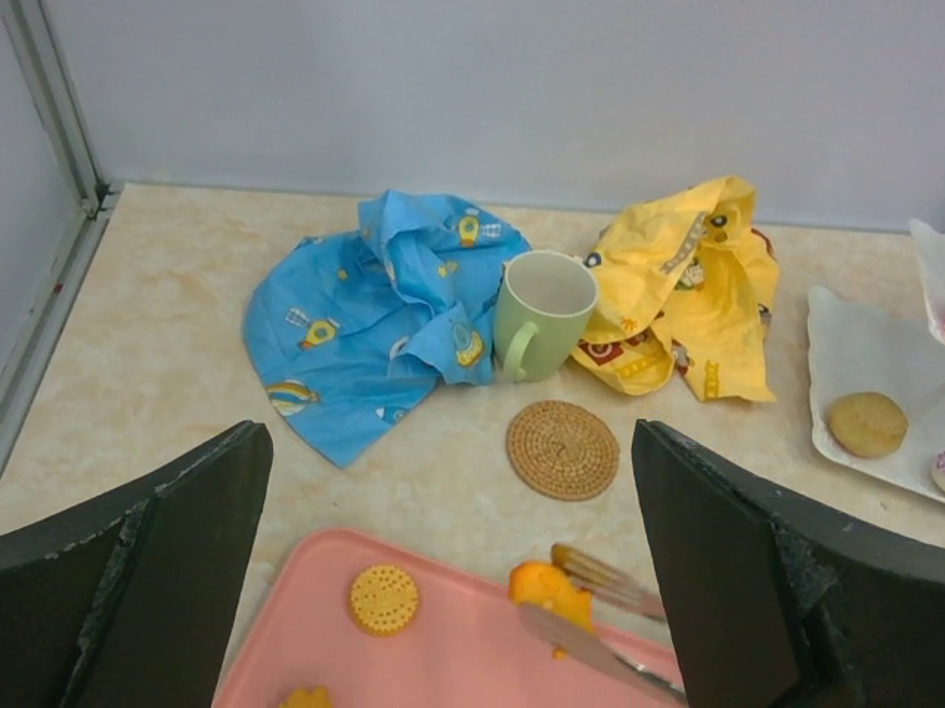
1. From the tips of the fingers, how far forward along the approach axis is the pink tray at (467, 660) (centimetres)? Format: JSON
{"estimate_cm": 3.7}
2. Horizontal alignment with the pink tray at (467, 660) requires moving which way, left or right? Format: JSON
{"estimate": "right"}
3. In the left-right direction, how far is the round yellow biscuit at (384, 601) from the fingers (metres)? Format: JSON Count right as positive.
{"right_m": -0.044}
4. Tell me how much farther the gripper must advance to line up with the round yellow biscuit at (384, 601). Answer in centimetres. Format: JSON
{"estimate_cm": 7.1}
